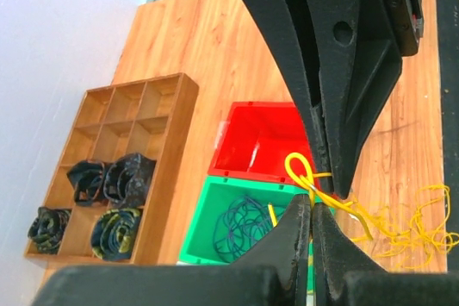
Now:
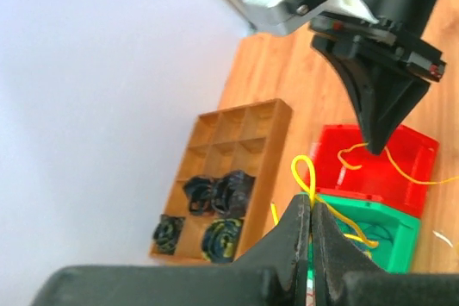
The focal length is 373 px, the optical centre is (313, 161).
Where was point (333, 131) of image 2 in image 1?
[243, 109]
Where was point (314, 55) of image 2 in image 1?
[224, 26]
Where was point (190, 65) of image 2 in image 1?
[74, 31]
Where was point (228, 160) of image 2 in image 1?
[124, 142]
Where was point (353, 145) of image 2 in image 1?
[265, 124]
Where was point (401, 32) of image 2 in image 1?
moved
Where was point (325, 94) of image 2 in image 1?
[235, 69]
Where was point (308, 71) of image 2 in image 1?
[216, 43]
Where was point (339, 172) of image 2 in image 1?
[251, 154]
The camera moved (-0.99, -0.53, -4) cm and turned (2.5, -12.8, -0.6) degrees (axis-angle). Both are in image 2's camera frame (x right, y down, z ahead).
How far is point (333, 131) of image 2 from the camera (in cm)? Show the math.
Match in image 1: (243, 109)
Lens distortion: small
Without the rotation = (243, 109) rotated by (-2.5, 12.8, 0.6) degrees = (328, 126)
Disparity in x = 328 - 333 = -5 px, too small to triangulate
Depth by eye ≈ 60.6 cm
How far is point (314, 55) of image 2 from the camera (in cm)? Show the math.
Match in image 1: (224, 26)
Lens distortion: small
Without the rotation = (224, 26) rotated by (-2.5, 12.8, 0.6) degrees = (311, 47)
Disparity in y = 47 - 55 = -8 px, too small to triangulate
Depth by eye ≈ 83.7 cm
